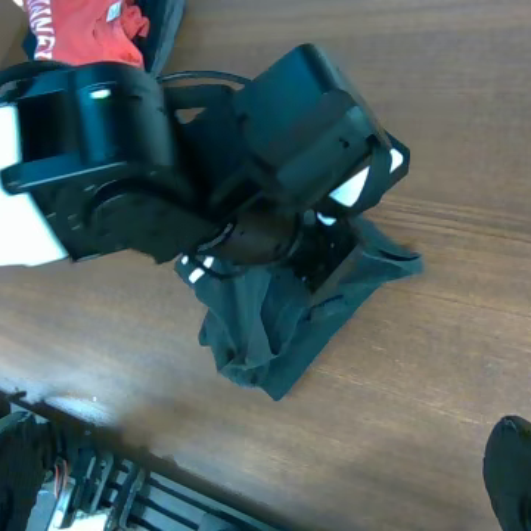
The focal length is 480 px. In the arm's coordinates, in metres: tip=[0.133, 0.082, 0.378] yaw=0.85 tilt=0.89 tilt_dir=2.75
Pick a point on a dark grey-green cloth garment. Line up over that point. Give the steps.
Dark grey-green cloth garment: at (266, 332)
Spot straight below the gripper: (427, 460)
Offset right in the image: about -0.142 m
Offset up in the image: about 0.124 m
Image right, in the arm's axes = (cos(yaw), sin(yaw)) = (cos(0.85), sin(0.85)) = (0.660, 0.751)
Image up, in the arm's axes = (-sin(yaw), cos(yaw)) = (-0.751, 0.660)
Move = offset right * image right + offset up * image up = -0.142 * (0.660, 0.751) + 0.124 * (-0.751, 0.660) = (-0.187, -0.025) m
Goal = tip + move = (0.133, 0.082) + (-0.187, -0.025) = (-0.054, 0.057) m
Length of the move = sqrt((-0.187)^2 + (-0.025)^2) = 0.189 m
Already lined up (within 0.02 m)? 0.189 >= 0.02, so no
